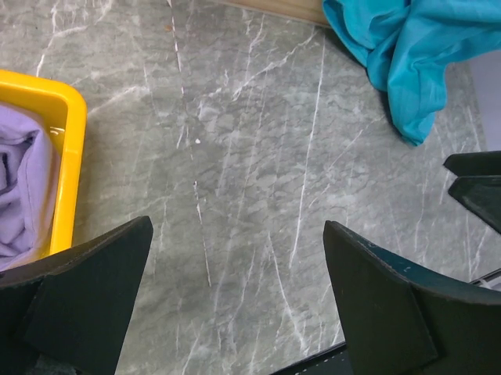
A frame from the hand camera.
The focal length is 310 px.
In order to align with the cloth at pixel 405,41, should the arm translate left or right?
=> right
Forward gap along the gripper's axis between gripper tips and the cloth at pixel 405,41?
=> 32.4 centimetres
